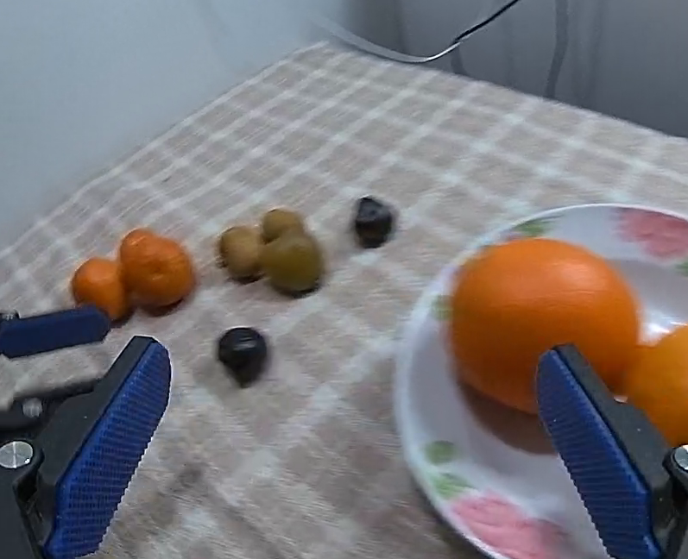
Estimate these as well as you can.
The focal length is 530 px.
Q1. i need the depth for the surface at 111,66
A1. Roughly 15.4 in

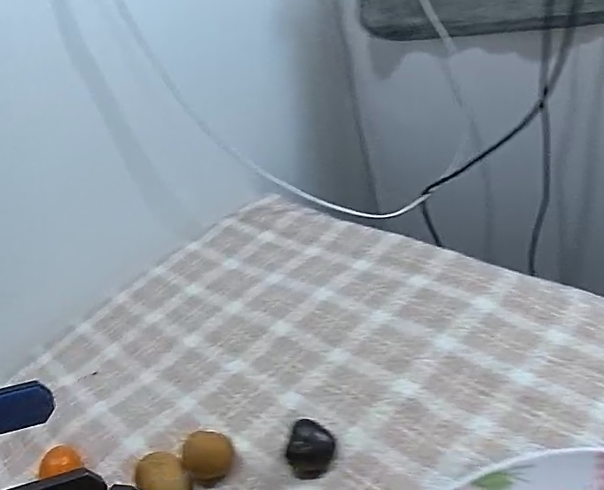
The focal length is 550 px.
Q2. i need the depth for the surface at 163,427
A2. Roughly 11.4 in

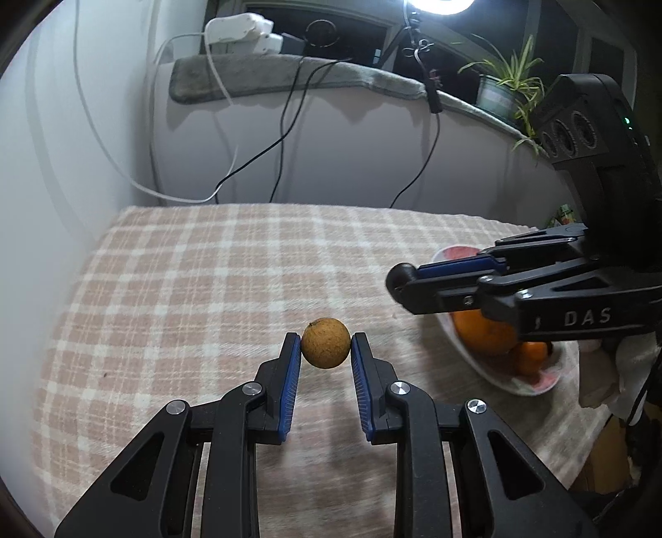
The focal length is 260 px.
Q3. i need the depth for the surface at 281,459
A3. Roughly 4.5 in

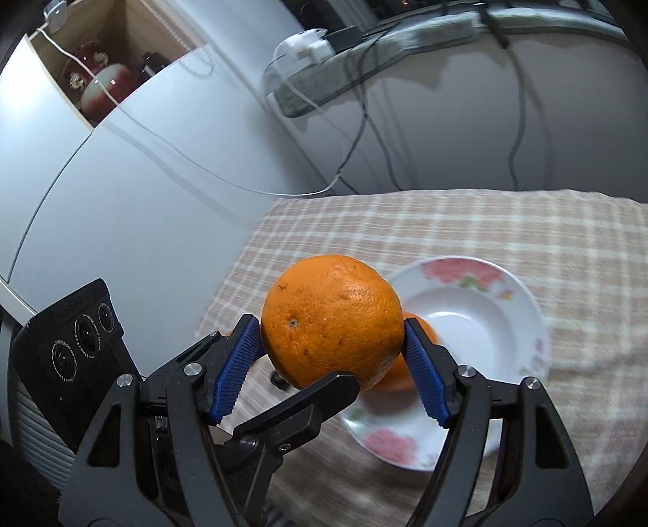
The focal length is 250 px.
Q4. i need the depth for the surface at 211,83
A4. Roughly 15.1 in

